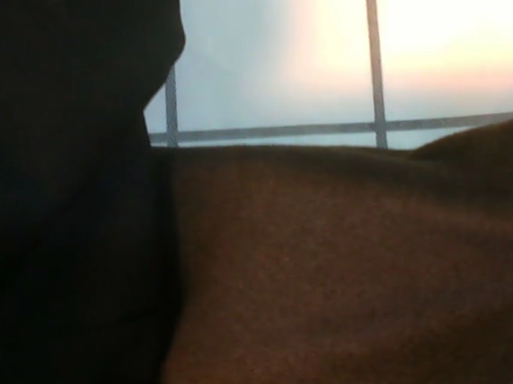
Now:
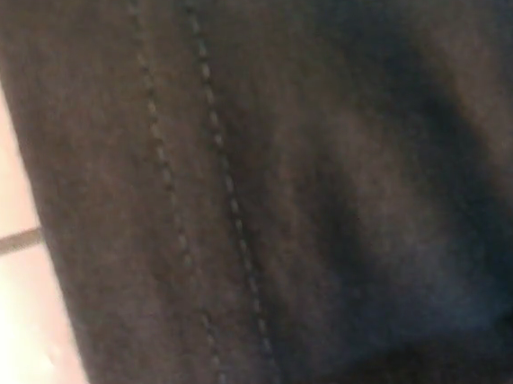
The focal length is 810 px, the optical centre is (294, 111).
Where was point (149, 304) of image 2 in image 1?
out of view
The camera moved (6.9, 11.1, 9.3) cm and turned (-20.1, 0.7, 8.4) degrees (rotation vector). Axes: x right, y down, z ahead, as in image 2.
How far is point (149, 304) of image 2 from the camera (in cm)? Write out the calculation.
Same point in image 1: out of view, so can't triangulate
Estimated depth ≈ 10.6 cm
